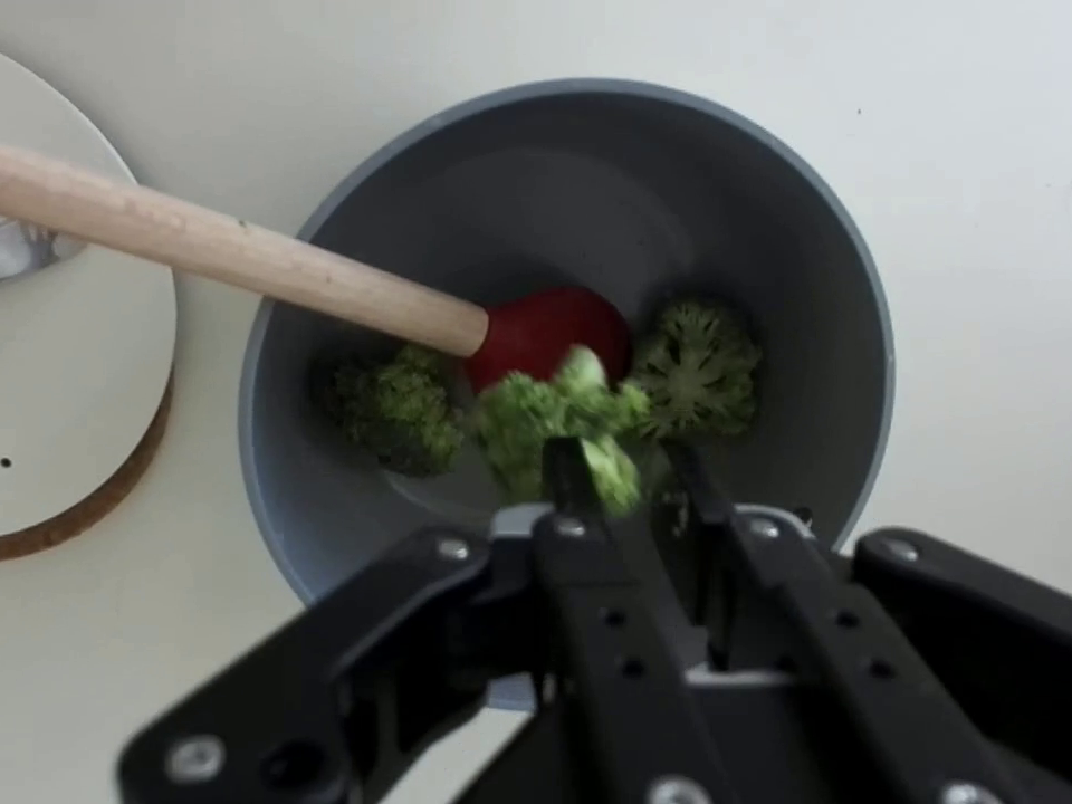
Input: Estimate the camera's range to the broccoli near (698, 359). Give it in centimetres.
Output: 33.5 cm
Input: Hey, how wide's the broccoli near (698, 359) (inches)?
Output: 1.9 in
